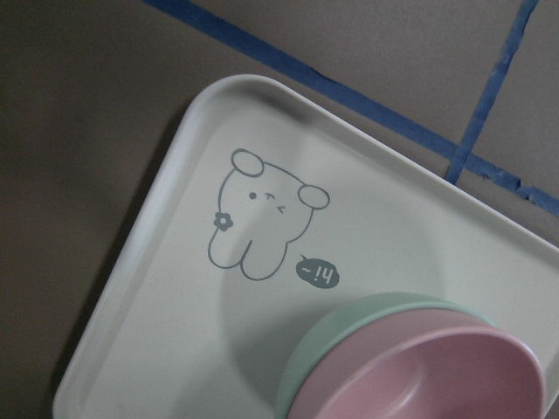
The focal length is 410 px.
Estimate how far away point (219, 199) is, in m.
0.214
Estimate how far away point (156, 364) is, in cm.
22.6
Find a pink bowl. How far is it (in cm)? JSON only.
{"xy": [425, 362], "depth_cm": 23.4}
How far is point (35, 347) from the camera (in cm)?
21.0
